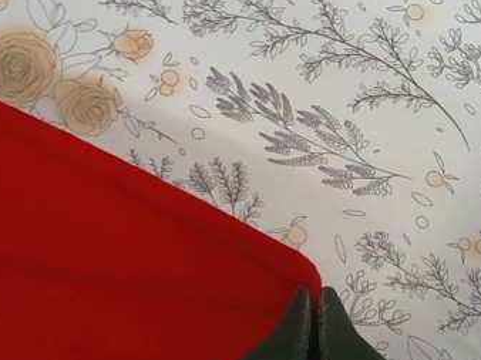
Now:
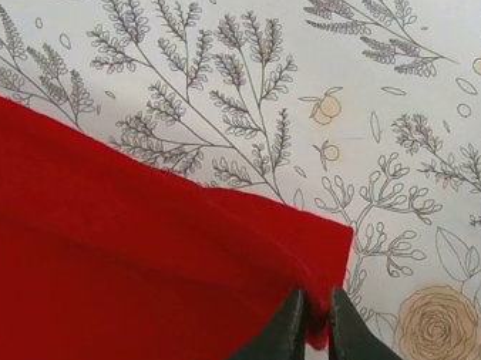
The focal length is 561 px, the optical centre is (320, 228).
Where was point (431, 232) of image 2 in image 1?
[403, 341]
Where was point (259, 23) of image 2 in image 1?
[226, 167]
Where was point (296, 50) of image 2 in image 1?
[261, 187]
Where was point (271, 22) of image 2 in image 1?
[236, 164]
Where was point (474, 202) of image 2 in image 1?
[441, 308]
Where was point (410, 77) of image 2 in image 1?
[368, 198]
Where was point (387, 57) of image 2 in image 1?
[345, 182]
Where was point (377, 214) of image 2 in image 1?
hidden
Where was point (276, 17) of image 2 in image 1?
[240, 160]
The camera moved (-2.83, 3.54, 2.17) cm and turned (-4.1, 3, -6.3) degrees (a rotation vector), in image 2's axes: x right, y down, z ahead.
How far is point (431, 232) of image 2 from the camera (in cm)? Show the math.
Same point in image 1: (403, 341)
Lens distortion: small
Corrected for the turn = (403, 341) rotated by (4.1, -3, 6.3) degrees = (362, 306)
Disparity in y = 306 - 232 = 74 px
Pixels from centre = 306 - 228 = 78 px
Depth = (focal length * move down - pixels from centre * move ahead) / disparity = (561 * 3.54 - 78 * 2.17) / 74 = (1985.94 - 169.26) / 74 = 1816.68 / 74 = 24.5 cm
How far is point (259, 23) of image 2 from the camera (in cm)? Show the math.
Same point in image 1: (226, 167)
Lens distortion: small
Corrected for the turn = (226, 167) rotated by (4.1, -3, 6.3) degrees = (204, 113)
Disparity in y = 113 - 23 = 90 px
Pixels from centre = 113 - 228 = -115 px
Depth = (focal length * move down - pixels from centre * move ahead) / disparity = (561 * 3.54 - (-115) * 2.17) / 90 = (1985.94 - (-249.55)) / 90 = 2235.49 / 90 = 24.8 cm
